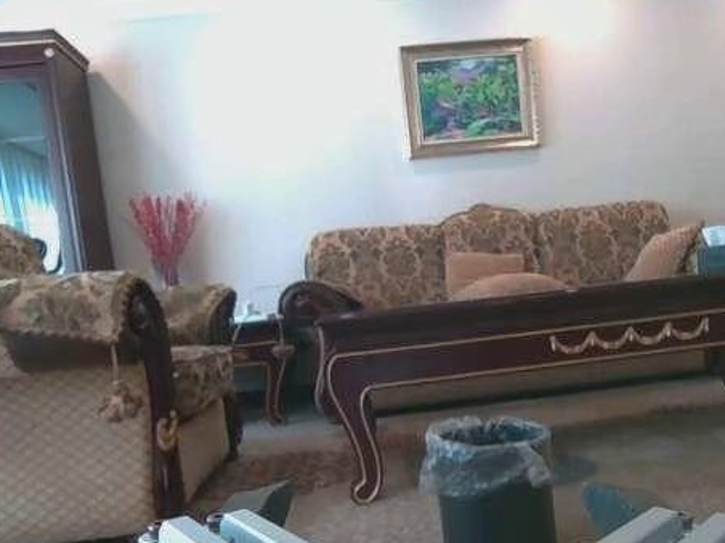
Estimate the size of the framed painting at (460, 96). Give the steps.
Real size ≈ 79.1 cm
Edges: (406, 102), (536, 90)
Size in pixels = √((536 - 406)² + (102 - 90)²) = 131 px
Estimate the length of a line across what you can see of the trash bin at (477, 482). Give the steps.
Real size ≈ 24.4 cm
Edges: (420, 485), (550, 479)
Size in pixels = √((550 - 420)² + (485 - 479)²) = 130 px
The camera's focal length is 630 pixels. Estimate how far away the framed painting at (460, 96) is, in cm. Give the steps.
Depth = focal length × real size / size in pixels = 630 × 79.1 / 131 = 380.4 cm
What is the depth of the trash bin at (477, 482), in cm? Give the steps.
Depth = focal length × real size / size in pixels = 630 × 24.4 / 130 = 118.2 cm
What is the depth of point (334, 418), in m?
2.784
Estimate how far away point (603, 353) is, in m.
1.734
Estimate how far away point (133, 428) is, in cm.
149.5
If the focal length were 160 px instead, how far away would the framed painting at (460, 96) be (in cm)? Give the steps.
Depth = focal length × real size / size in pixels = 160 × 79.1 / 131 = 96.6 cm
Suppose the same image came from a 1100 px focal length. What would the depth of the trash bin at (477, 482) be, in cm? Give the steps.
Depth = focal length × real size / size in pixels = 1100 × 24.4 / 130 = 206.5 cm
